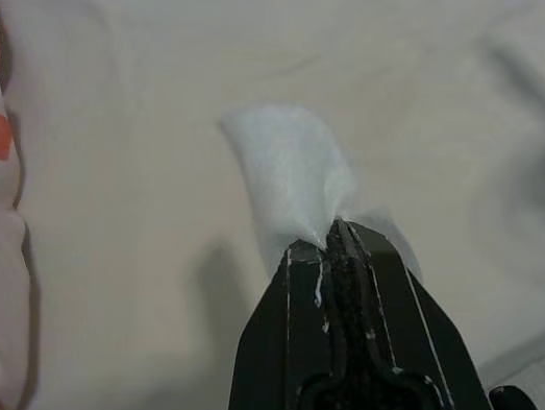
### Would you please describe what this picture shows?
A black gripper holds a thin, crumpled white tissue or cloth above a pale, off-white surface, with a pale object bearing an orange patch at the left edge.

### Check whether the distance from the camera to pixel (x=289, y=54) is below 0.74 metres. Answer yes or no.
Yes

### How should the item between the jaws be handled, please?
Gently, to avoid tearing it.

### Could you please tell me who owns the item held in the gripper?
The photo can't show that.

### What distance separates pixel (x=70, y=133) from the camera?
0.360 metres

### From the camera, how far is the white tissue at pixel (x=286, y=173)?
0.104 metres

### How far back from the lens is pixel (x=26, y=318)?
0.270 metres

